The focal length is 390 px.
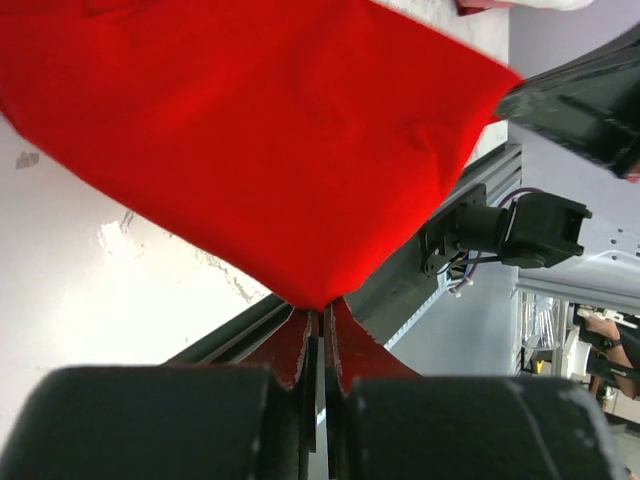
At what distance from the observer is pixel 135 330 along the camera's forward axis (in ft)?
0.773

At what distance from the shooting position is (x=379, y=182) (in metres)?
0.184

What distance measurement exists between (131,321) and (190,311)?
0.039m

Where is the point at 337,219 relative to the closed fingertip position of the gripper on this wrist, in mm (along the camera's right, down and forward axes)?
(7, -28, 16)

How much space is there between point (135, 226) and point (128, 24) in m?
0.106

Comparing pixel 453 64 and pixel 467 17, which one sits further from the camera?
pixel 467 17

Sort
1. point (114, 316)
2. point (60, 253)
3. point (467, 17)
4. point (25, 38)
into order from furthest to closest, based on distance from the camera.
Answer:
point (467, 17)
point (114, 316)
point (60, 253)
point (25, 38)

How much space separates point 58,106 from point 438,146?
0.182m

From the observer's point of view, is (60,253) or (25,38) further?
(60,253)

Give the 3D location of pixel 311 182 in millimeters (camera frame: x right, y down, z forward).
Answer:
(-6, -27, 179)

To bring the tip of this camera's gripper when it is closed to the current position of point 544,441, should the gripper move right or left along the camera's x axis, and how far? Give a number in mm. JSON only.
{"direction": "right", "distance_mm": 18}

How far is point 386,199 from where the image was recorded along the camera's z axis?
0.179 metres

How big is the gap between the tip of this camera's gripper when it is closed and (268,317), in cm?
17.9

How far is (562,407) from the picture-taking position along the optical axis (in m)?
0.031

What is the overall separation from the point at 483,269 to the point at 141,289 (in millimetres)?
589

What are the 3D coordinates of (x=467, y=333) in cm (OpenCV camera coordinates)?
(24.3, 15.7, 66.7)

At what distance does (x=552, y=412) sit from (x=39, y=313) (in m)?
0.234

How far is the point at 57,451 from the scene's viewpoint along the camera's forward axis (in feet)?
0.096

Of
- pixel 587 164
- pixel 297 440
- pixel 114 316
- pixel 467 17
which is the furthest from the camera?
pixel 587 164

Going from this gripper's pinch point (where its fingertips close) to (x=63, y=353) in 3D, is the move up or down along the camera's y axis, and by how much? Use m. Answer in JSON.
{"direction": "down", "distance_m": 0.041}

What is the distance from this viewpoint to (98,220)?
0.693 feet

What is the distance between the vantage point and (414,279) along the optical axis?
491 millimetres

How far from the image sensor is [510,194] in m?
0.737

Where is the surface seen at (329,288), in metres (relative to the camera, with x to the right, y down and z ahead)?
(0.001, 0.015, 0.130)

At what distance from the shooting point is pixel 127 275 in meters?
0.228

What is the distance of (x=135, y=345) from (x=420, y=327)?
379 millimetres

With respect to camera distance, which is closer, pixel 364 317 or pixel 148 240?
pixel 148 240
